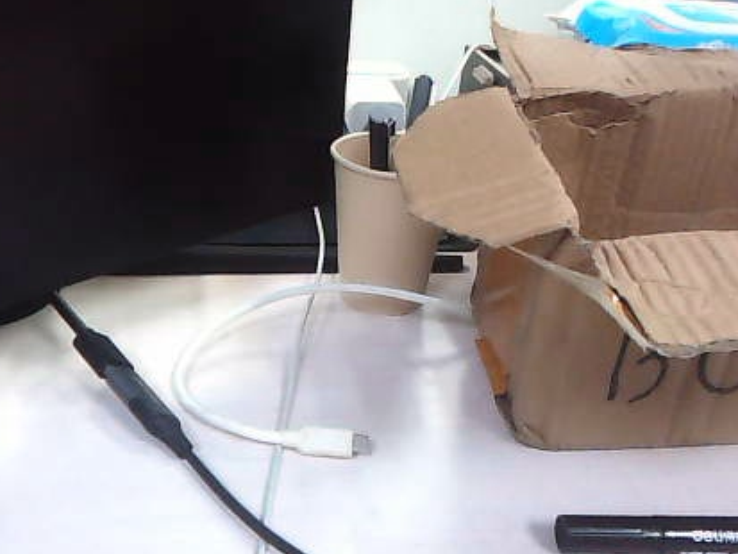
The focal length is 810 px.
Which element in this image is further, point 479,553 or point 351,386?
point 351,386

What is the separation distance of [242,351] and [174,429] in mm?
86

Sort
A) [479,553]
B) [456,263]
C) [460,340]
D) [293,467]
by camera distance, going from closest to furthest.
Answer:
[479,553] < [293,467] < [460,340] < [456,263]

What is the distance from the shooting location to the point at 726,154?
40.8cm

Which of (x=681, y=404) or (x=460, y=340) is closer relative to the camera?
(x=681, y=404)

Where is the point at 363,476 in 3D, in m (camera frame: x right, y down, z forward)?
(-0.002, 0.088, 0.355)

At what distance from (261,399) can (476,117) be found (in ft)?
0.556

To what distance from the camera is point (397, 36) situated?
63.1cm

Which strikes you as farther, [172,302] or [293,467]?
[172,302]

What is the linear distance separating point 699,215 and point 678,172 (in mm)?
31

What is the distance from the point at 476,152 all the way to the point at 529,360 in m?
0.094

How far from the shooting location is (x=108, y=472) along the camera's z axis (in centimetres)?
34.3

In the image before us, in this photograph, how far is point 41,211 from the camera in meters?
0.359

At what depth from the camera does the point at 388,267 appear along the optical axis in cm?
46.6

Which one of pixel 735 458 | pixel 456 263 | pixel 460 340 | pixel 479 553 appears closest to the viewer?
pixel 479 553

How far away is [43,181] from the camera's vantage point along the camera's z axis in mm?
352

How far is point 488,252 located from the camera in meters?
0.419

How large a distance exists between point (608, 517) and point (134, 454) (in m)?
0.202

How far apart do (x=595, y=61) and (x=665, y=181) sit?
0.226ft

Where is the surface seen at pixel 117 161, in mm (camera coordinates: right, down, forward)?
(-118, -54, 375)

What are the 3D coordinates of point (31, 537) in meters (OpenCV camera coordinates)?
(-0.131, 0.101, 0.308)

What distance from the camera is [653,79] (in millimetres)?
393

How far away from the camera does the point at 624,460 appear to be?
0.382 meters
